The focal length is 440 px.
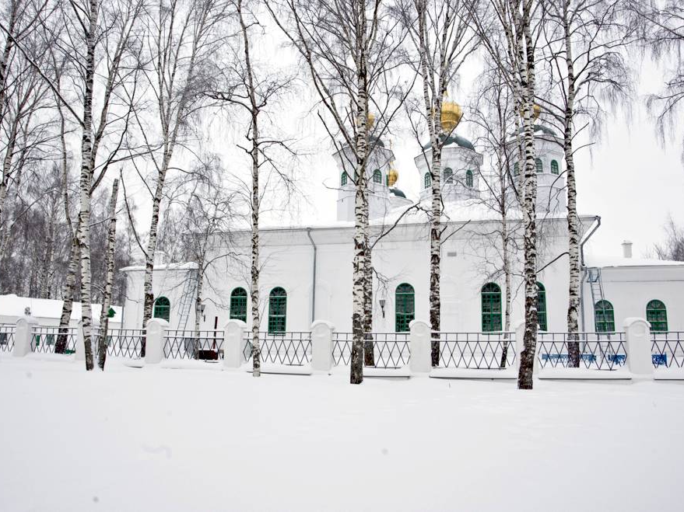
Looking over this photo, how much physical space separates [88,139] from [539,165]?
17650 mm

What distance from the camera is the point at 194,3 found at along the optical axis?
42.0 ft

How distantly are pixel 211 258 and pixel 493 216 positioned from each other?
12.6 meters

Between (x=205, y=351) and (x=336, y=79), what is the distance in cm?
896

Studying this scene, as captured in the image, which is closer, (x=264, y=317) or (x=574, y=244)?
(x=574, y=244)

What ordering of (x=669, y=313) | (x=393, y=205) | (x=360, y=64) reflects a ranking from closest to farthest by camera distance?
(x=360, y=64), (x=669, y=313), (x=393, y=205)

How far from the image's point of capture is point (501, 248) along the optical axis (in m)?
17.2

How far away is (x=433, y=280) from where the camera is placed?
37.5 ft

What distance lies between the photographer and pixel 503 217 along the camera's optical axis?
1379 centimetres

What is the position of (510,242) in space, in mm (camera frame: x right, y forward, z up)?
(6299, 16127, 491)

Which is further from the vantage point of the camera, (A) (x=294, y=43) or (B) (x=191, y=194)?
(B) (x=191, y=194)

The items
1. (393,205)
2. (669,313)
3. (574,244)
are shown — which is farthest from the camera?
(393,205)

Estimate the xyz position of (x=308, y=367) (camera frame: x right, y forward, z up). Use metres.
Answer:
(-0.82, 10.71, -2.73)

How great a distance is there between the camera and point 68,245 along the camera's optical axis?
3086 cm

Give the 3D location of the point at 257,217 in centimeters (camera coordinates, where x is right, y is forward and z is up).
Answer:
(-195, 1020, 90)

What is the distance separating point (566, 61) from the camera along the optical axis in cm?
1109

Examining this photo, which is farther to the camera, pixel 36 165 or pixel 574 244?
pixel 36 165

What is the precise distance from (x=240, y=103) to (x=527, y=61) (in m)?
6.01

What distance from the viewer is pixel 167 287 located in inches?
820

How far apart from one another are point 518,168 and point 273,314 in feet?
38.0

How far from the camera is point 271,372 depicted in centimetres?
1079

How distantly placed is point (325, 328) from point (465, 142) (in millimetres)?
15428

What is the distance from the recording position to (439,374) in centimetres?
973
